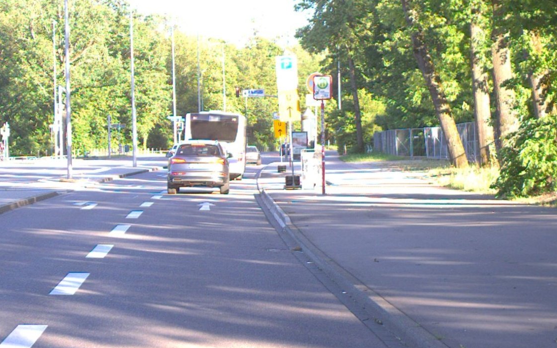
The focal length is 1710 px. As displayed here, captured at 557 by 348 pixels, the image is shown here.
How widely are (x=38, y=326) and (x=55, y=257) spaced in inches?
320

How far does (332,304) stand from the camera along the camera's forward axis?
640 inches

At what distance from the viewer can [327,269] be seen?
2068 cm

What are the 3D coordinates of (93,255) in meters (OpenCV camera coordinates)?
(-2.44, 1.07, 22.51)

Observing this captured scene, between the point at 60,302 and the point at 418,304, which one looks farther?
the point at 60,302

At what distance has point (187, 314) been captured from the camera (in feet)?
50.1

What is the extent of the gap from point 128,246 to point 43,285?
22.0ft

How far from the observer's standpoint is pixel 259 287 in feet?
59.1

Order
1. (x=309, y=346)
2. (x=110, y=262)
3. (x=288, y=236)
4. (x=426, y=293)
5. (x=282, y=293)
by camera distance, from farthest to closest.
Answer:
(x=288, y=236) > (x=110, y=262) > (x=282, y=293) > (x=426, y=293) > (x=309, y=346)

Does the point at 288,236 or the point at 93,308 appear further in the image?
the point at 288,236

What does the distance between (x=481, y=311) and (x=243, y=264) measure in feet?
23.7

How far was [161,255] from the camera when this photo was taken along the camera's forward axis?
22.9 meters

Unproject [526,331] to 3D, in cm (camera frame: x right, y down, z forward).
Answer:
(183, 116, 1272)

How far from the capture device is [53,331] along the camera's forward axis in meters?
13.7

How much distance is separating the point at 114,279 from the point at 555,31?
2031cm

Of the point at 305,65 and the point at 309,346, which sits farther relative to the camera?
the point at 305,65

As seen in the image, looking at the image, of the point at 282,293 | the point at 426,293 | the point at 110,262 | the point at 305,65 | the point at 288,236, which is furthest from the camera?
the point at 305,65

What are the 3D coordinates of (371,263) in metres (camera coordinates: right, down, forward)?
(1.08, 1.04, 19.95)

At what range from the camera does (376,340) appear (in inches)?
524

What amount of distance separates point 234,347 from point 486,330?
75.1 inches

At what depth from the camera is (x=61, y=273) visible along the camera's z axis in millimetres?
19462

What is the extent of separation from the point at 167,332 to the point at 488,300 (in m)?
3.08

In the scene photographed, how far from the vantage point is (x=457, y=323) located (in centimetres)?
1352
